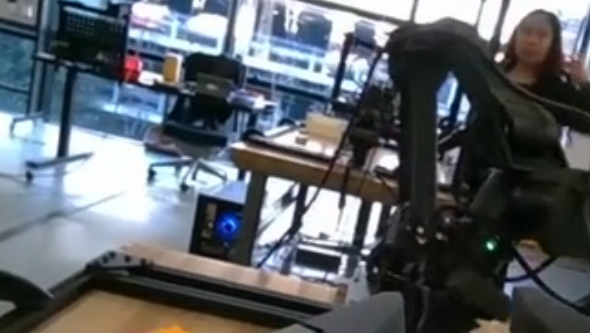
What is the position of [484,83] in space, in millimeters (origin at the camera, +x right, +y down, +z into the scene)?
(198, -87, 600)

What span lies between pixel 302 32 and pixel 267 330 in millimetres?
3998

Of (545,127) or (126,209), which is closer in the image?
(545,127)

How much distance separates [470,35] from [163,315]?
1.579 ft

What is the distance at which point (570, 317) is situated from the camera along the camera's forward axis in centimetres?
8.3

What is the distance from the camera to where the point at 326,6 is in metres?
4.525

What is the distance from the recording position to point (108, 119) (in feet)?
14.467

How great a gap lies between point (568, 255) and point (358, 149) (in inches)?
65.79

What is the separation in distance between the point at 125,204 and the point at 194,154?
505 mm

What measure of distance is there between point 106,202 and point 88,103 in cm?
95.2

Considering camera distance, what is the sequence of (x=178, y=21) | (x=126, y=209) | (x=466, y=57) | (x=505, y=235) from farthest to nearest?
(x=178, y=21) → (x=126, y=209) → (x=466, y=57) → (x=505, y=235)

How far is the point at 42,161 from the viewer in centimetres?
405.7

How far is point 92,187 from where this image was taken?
399.6 centimetres

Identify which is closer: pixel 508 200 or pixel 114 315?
pixel 508 200

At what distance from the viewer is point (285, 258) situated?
8.945ft

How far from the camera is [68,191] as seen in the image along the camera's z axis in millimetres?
3835

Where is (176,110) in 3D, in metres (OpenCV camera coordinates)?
(-0.722, -0.343, 3.959)

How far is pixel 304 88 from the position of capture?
4.554 meters

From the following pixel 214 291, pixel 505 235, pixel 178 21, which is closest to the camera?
pixel 505 235

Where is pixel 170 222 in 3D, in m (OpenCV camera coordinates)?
(-0.709, 0.334, 3.649)

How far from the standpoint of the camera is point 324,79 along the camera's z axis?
178.07 inches

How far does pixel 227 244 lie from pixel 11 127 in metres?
2.576
